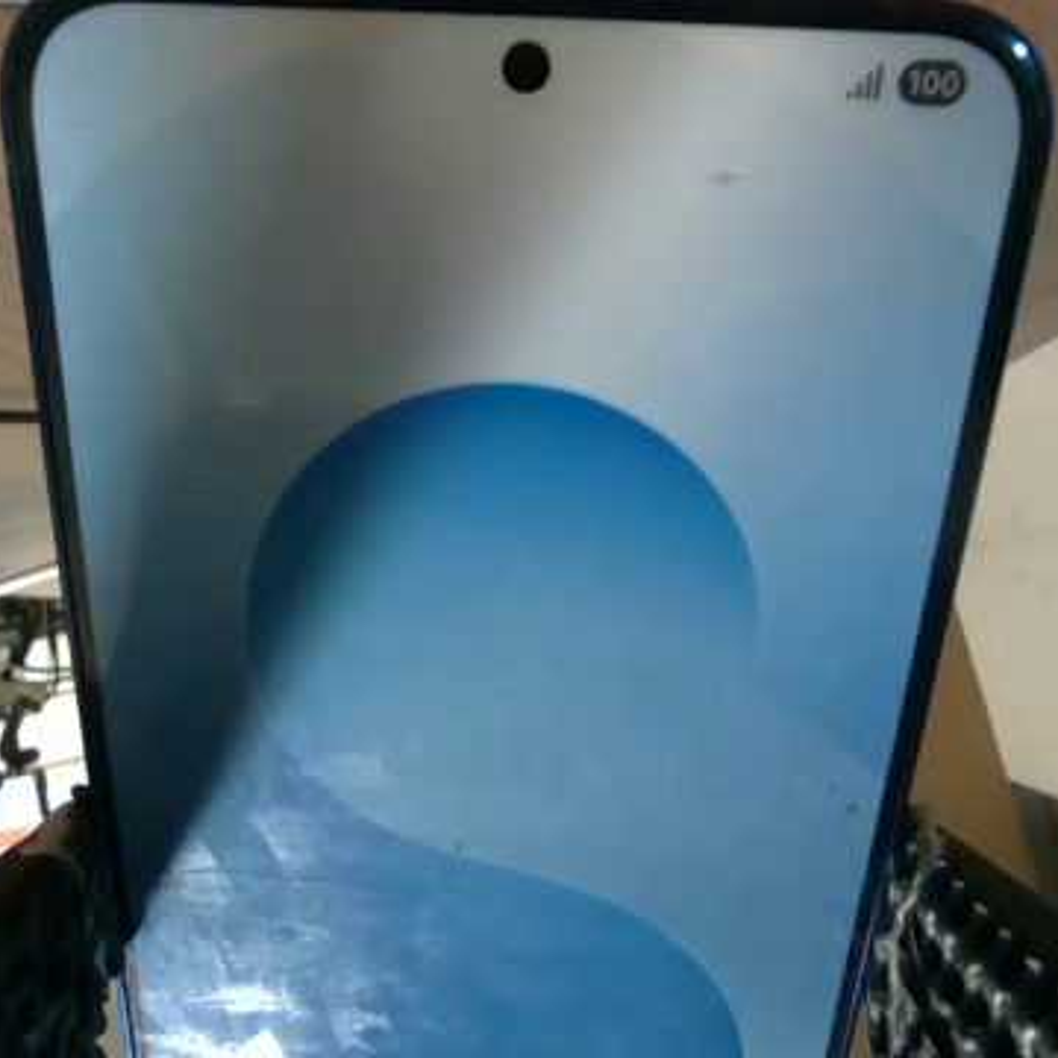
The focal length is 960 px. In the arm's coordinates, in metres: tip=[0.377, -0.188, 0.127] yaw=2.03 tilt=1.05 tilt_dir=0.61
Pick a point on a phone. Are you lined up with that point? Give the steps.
Phone: pixel (524, 280)
Where the gripper would land if it went straight down: (492, 868)
Gap right in the picture ≈ 0.015 m
Gap up in the picture ≈ 0.028 m
Picture right, in the arm's axes = (cos(yaw), sin(yaw)) = (cos(2.03), sin(2.03)) = (-0.443, 0.896)
Picture up, in the arm's axes = (-sin(yaw), cos(yaw)) = (-0.896, -0.443)
Move = gap right × picture right + gap up × picture up = 0.015 × (-0.443, 0.896) + 0.028 × (-0.896, -0.443) = (-0.032, 0.001) m
Target = tip + move = (0.377, -0.188) + (-0.032, 0.001) = (0.345, -0.187) m
Length of the move = √((-0.032)² + 0.001²) = 0.032 m
Lined up (within 0.02 m)? 0.032 ≥ 0.02, so no
